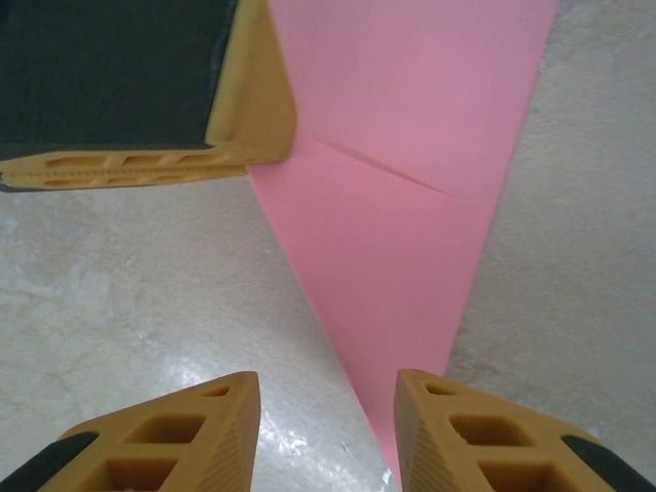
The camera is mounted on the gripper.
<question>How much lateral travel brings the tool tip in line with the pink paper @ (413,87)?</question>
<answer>30 millimetres right</answer>
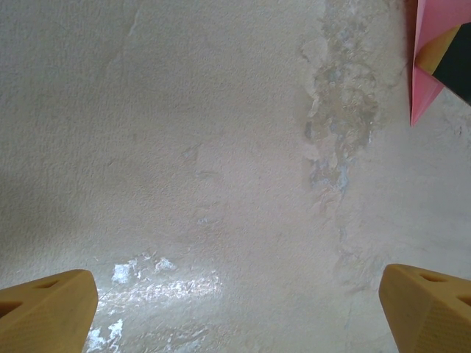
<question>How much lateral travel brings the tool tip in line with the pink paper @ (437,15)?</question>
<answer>161 millimetres right</answer>
